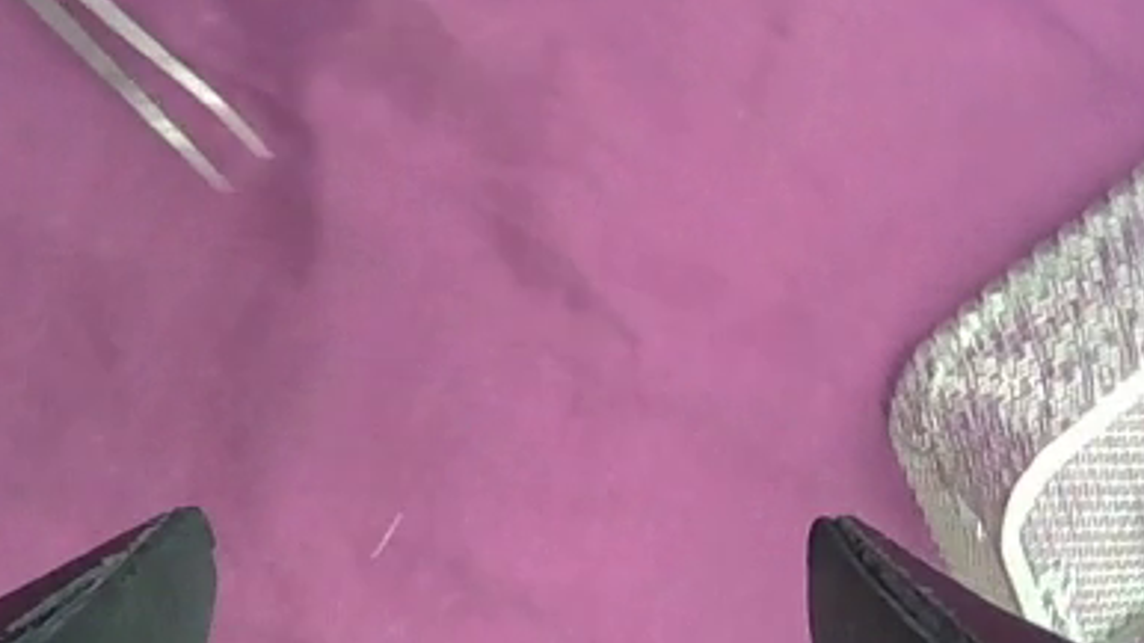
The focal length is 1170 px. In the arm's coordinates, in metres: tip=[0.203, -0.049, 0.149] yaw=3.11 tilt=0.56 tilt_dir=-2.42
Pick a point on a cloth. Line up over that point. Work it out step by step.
Cloth: at (668, 63)
Where the gripper would land: (286, 205)
Gap right in the picture ≈ 0.093 m
Gap up in the picture ≈ 0.022 m
Picture right, in the arm's axes = (cos(yaw), sin(yaw)) = (cos(3.11), sin(3.11)) = (-1.000, 0.032)
Picture up, in the arm's axes = (-sin(yaw), cos(yaw)) = (-0.032, -1.000)
Move = gap right · picture right + gap up · picture up = 0.093 · (-1.000, 0.032) + 0.022 · (-0.032, -1.000) = (-0.094, -0.019) m
Target = tip + move = (0.203, -0.049) + (-0.094, -0.019) = (0.109, -0.068) m
Length of the move = √((-0.094)² + (-0.019)²) = 0.096 m
Lined up to begin with (within 0.02 m)? 0.096 ≥ 0.02, so no
